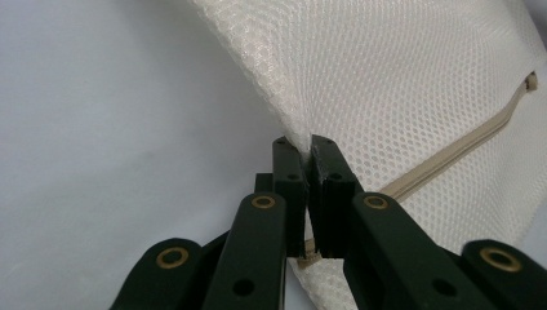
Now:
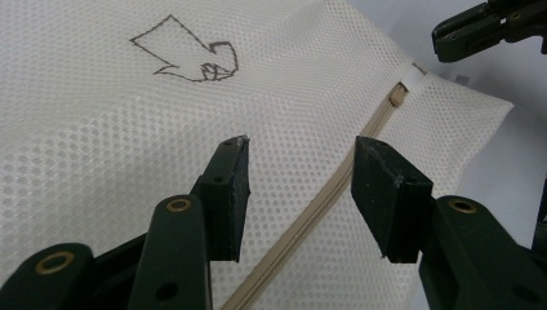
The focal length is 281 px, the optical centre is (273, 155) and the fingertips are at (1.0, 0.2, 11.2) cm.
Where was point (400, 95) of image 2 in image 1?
[535, 82]
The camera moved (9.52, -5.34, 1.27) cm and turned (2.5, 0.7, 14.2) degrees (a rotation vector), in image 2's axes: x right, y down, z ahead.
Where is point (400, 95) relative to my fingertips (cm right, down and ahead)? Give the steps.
Match in image 1: (535, 82)
Lens distortion: small
With the camera's turn undone = (535, 82) rotated by (-2.5, -0.7, -14.2) degrees = (501, 36)
Disparity in x = 501 - 400 = 101 px
Pixels from centre = 501 - 273 = 228 px
Depth = (focal length · move right - pixels from centre · move ahead) / disparity = (281 · 9.52 - 228 · 1.27) / 101 = (2675.12 - 289.56) / 101 = 2385.56 / 101 = 23.6 cm
Right of the camera = (x - centre x) · depth / focal length = (400 - 273) · 23.6 / 281 = 10.7 cm
Down from the camera = (y - centre y) · depth / focal length = (95 - 155) · 23.6 / 281 = -5.0 cm
From the fingertips = (right, down, depth) - fingertips = (10.7, -5.0, 23.6) - (1.0, 0.2, 11.2) = (9.7, -5.2, 12.4) cm
Between the fingers? no
